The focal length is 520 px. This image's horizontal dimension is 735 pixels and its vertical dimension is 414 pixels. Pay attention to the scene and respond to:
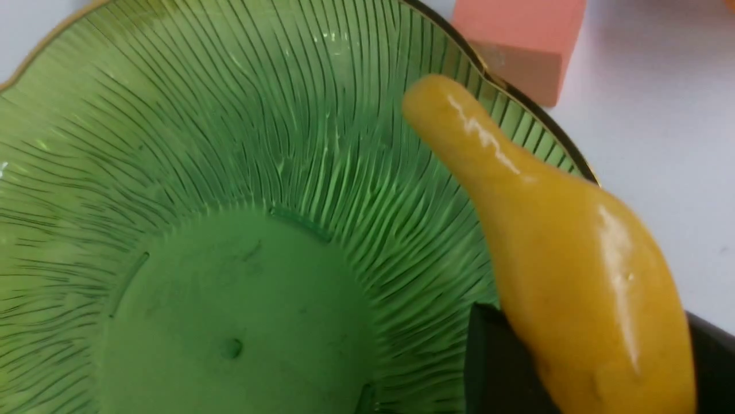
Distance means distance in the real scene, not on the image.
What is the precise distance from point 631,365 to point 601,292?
1.2 centimetres

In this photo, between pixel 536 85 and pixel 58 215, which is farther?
pixel 58 215

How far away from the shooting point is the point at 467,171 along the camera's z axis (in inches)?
3.85

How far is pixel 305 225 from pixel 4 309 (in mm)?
113

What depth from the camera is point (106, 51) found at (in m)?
0.191

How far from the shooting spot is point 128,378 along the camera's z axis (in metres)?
0.190

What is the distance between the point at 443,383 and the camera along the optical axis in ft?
0.504

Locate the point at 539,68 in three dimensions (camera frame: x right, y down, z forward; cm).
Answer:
(5.1, -4.4, 15.8)

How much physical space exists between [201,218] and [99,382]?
0.230 feet

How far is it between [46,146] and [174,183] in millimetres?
47

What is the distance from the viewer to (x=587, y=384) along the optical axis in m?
0.086

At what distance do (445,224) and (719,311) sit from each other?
0.260ft

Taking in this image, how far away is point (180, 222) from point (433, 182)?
10.2 centimetres

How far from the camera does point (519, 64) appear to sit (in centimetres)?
15.8

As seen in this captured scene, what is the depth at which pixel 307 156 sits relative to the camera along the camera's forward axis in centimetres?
19.0

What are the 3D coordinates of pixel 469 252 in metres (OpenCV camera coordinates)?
(0.030, 0.012, 0.156)

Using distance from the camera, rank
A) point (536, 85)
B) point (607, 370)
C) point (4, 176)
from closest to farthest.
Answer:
point (607, 370)
point (536, 85)
point (4, 176)

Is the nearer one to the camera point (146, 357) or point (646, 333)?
point (646, 333)

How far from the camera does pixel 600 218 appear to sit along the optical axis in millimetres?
88

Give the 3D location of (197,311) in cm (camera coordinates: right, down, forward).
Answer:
(-6.3, 3.6, 18.9)

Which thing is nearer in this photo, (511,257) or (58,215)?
(511,257)

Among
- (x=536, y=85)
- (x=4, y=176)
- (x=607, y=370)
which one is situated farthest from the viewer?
(x=4, y=176)

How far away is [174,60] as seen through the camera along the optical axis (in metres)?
0.193
